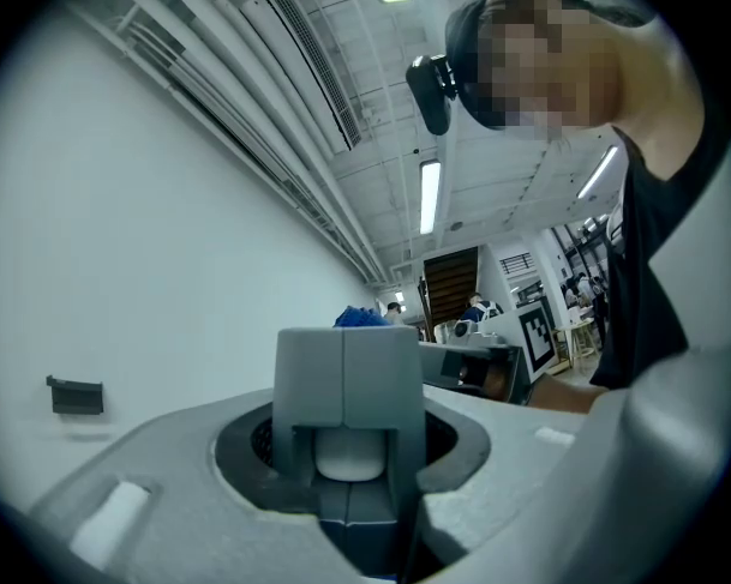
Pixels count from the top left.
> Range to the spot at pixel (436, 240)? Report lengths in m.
Maybe 3.13 m.
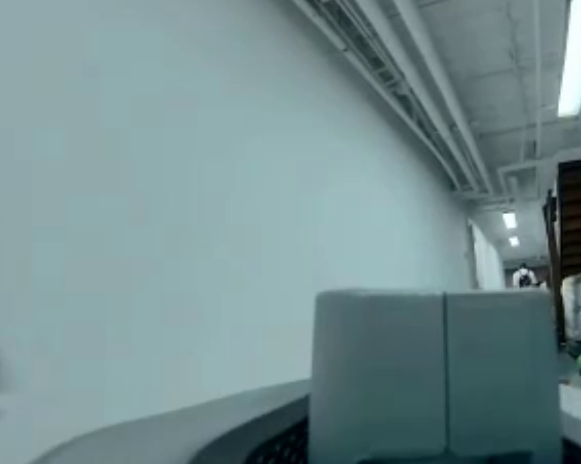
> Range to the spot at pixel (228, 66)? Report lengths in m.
Maybe 1.12 m.
